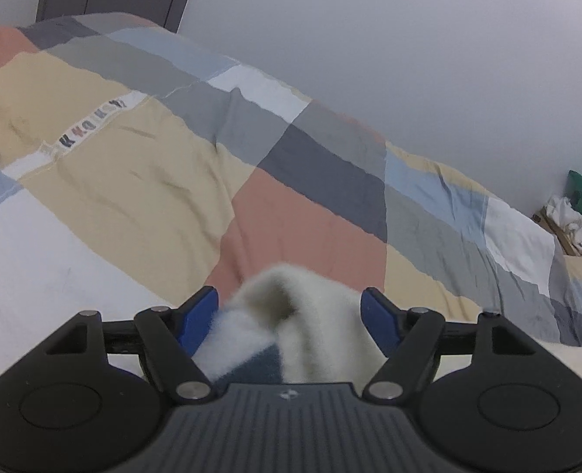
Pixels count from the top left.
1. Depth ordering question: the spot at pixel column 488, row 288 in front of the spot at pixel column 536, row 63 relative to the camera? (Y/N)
Y
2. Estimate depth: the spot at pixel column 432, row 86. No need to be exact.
The distance between the lens and the spot at pixel column 432, row 86 is 89 cm.
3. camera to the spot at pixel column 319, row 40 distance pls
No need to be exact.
Seen from the camera, the spot at pixel column 319, row 40 lies at a depth of 89 cm.
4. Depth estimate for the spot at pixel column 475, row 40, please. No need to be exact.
The spot at pixel column 475, row 40 is at a depth of 76 cm.
